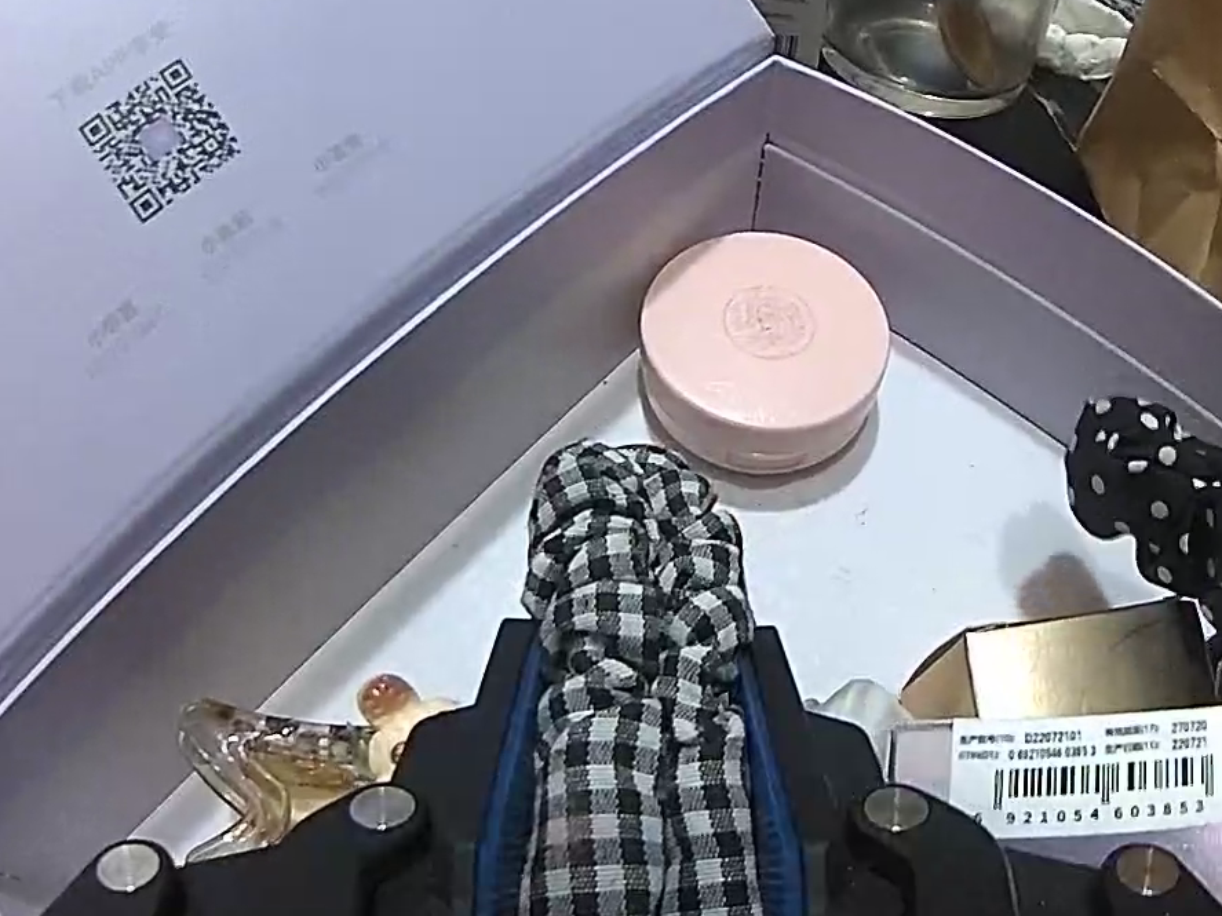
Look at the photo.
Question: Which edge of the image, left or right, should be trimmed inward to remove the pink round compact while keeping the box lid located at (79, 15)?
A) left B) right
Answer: B)

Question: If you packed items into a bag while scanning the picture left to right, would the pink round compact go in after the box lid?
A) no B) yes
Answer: B)

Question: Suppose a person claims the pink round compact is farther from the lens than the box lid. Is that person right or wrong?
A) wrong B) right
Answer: B)

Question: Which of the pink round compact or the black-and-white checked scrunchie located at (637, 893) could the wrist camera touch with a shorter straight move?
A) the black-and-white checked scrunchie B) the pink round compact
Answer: A)

